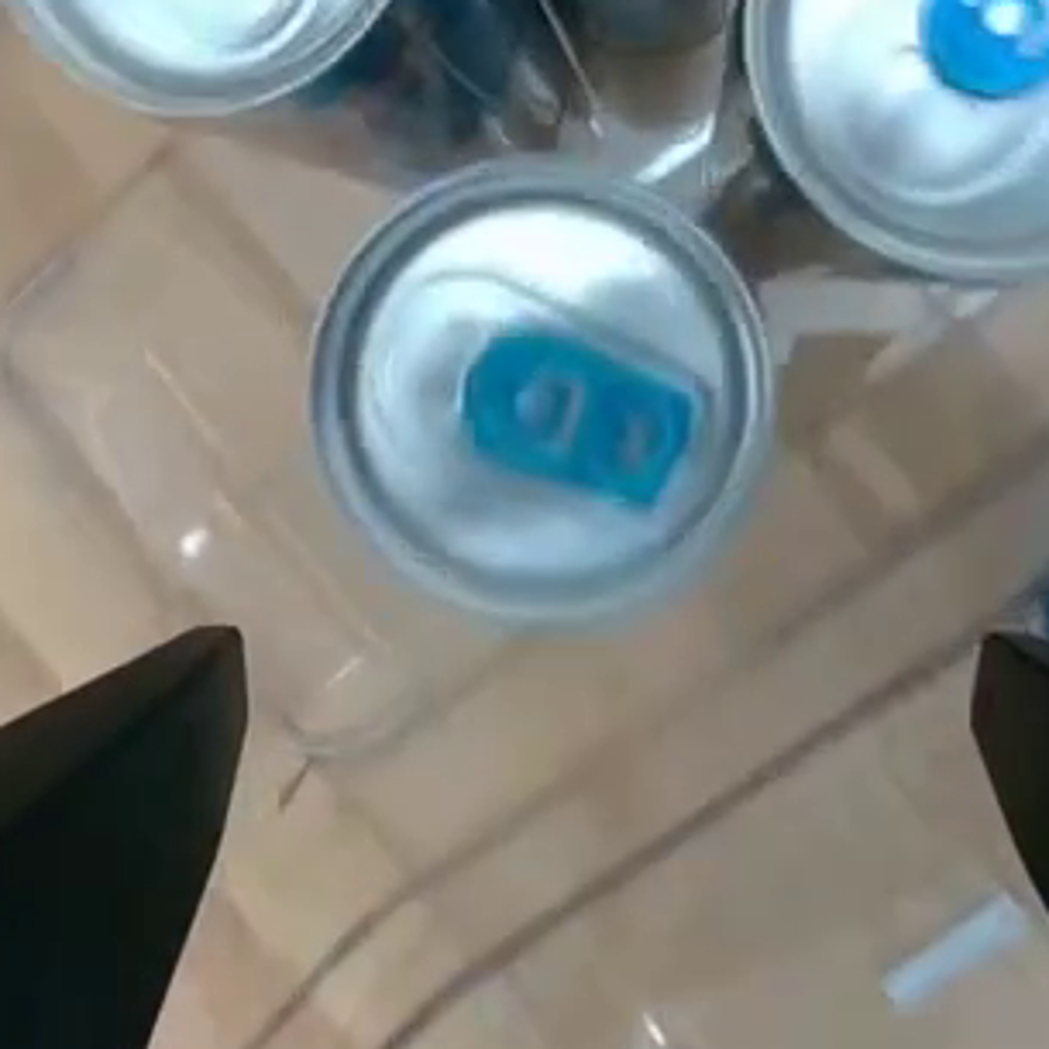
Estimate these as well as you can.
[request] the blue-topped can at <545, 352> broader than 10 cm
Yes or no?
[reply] no
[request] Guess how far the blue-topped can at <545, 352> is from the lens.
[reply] around 14.7 cm
